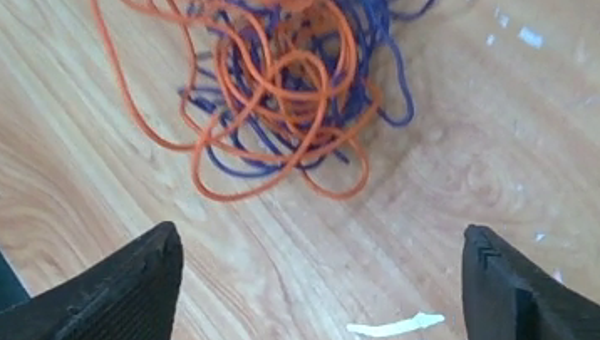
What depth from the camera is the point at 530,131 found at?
0.760ft

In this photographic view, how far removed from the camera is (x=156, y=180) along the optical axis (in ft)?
0.955

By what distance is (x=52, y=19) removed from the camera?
32.4cm

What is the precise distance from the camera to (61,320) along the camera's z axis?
96 mm

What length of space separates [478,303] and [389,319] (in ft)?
0.403

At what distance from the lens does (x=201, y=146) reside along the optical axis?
276 millimetres

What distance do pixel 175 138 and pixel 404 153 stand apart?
0.095 metres

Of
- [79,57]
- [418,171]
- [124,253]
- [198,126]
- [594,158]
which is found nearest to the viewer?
[124,253]

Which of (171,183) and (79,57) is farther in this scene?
(79,57)

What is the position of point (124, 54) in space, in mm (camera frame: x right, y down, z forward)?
(-72, -49, 306)

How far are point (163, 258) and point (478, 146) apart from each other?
13.8 centimetres

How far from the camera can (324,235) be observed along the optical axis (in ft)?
0.847

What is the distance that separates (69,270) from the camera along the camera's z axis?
0.304 meters

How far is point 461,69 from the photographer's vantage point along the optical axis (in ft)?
0.801

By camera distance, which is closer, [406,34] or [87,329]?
[87,329]

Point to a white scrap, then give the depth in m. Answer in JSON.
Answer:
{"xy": [396, 325], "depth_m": 0.243}

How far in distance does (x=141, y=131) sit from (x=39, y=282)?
0.255 feet

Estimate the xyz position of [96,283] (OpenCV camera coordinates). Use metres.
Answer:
(-0.030, 0.017, 0.111)
